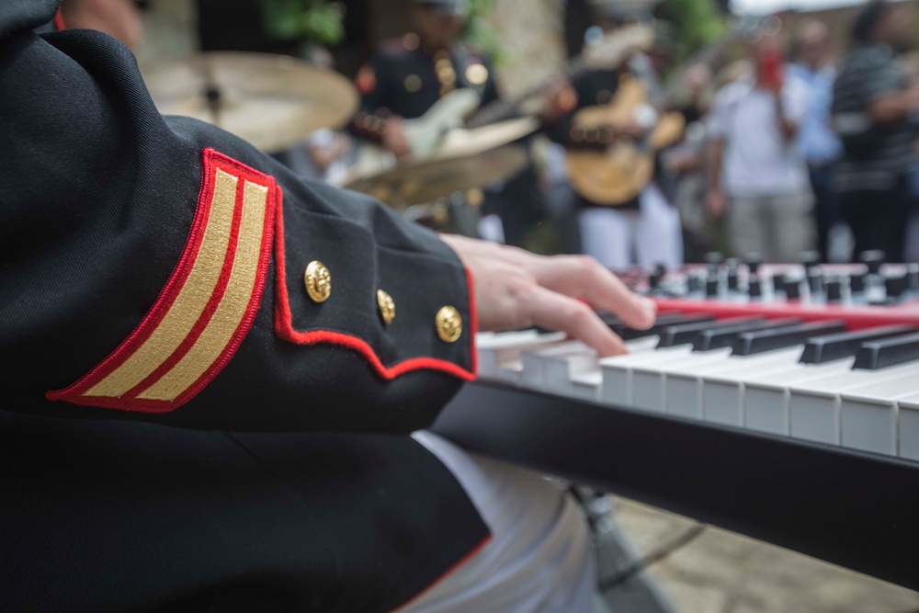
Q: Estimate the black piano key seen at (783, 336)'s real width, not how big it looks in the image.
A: 0.4 inches
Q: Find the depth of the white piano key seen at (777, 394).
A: 18.8 inches
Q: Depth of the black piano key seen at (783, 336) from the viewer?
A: 22.0 inches
